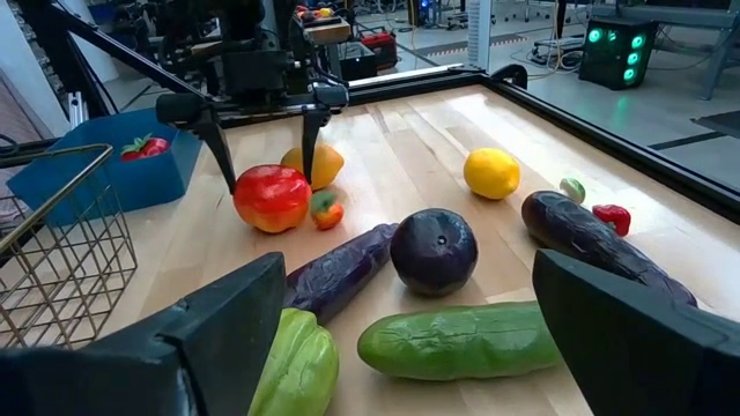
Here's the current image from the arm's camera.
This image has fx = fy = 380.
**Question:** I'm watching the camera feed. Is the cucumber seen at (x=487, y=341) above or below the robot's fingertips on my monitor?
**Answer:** Below

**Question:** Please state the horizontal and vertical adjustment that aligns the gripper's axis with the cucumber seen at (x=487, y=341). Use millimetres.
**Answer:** Right 59 millimetres / down 95 millimetres

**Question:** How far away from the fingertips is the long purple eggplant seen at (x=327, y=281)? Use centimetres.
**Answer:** 18.8 centimetres

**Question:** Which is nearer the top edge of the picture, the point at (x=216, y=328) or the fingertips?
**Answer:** The fingertips

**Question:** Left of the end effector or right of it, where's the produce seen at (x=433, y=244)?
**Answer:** Right

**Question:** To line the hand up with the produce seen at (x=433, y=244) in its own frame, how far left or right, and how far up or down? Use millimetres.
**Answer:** Right 37 millimetres / down 68 millimetres

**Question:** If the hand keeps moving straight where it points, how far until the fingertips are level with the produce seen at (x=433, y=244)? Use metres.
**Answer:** 0.157 metres

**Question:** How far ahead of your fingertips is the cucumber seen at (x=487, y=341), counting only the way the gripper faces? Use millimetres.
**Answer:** 82 millimetres

